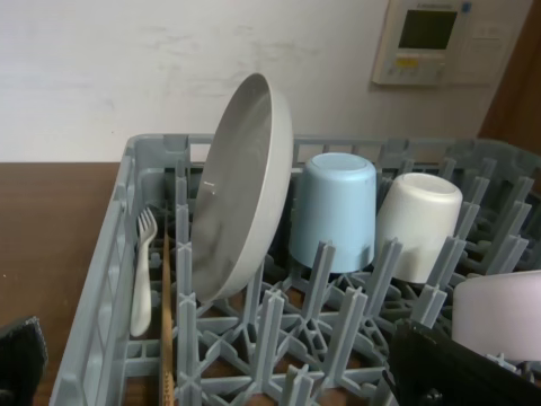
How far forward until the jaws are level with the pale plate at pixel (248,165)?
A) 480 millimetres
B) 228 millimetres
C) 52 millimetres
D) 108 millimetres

B

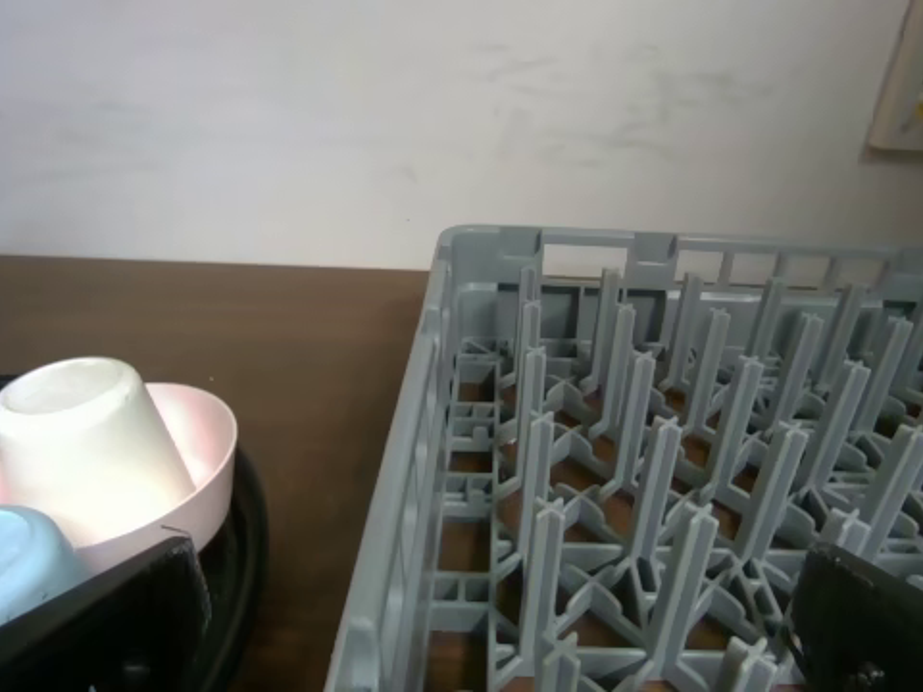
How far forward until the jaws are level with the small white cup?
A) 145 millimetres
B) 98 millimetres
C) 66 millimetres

A

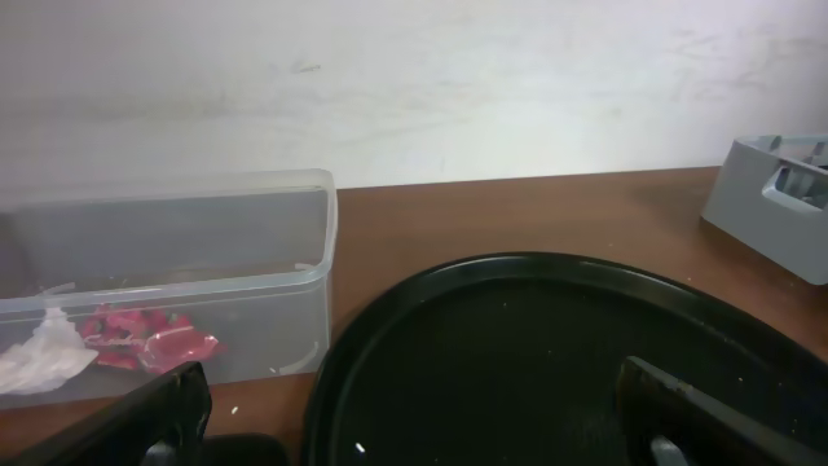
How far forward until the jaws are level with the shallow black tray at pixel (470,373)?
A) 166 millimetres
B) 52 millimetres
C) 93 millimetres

A

